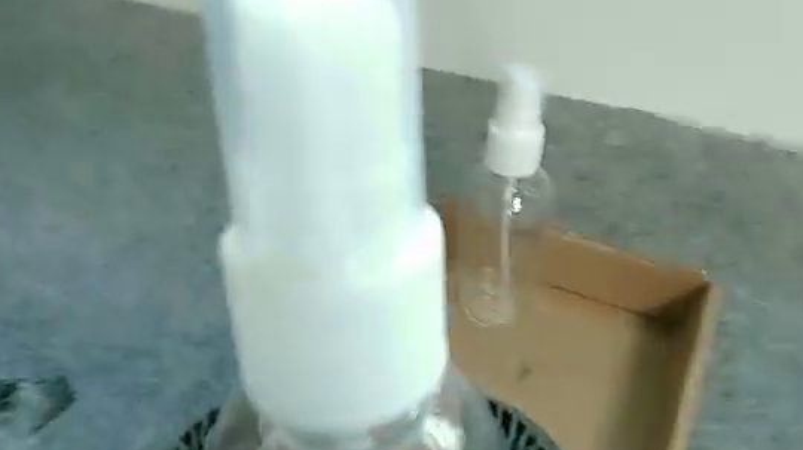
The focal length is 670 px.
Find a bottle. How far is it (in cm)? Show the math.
Location: (506, 210)
Edges: (467, 186), (550, 210)
Size in pixels = √((550 - 467)² + (210 - 186)²) = 86 px
Physical size ≈ 3.8 cm
Depth = focal length × physical size / size in pixels = 670 × 3.8 / 86 = 29.6 cm
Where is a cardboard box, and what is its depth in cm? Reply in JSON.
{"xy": [601, 358], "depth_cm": 33.5}
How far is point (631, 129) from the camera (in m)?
0.431
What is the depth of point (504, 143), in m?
0.262
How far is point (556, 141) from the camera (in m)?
0.430
